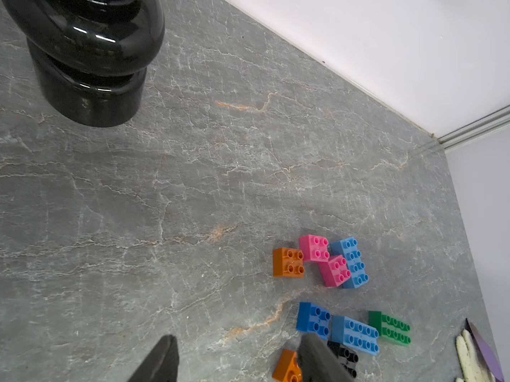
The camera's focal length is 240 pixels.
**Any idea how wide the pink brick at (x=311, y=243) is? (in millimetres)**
Somewhere near 36 millimetres.

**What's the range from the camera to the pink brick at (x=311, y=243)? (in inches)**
Roughly 12.5 inches from the viewpoint.

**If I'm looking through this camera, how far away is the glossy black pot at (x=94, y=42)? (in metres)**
0.166 metres or so.

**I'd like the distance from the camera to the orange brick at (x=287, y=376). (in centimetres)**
It's about 25.1 centimetres away.

